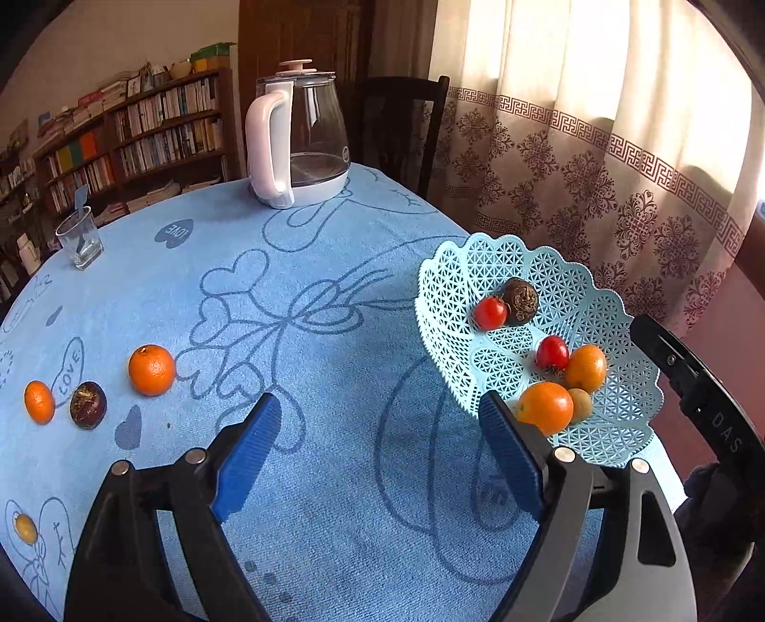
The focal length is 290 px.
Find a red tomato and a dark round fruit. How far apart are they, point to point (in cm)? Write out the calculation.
Red tomato: at (490, 314), depth ≈ 22.5 cm
Dark round fruit: at (521, 295), depth ≈ 23.2 cm
Gap across the image ≈ 3.6 cm
Depth gap = 23.2 − 22.5 = 0.7 cm
Straight-line distance = √(gap across the image² + depth gap²) = √(3.6² + 0.7²) = 3.7 cm
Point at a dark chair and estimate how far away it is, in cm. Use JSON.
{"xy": [397, 125], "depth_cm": 104.0}
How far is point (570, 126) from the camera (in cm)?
47.4
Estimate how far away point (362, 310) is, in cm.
24.5
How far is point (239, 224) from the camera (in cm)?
33.0
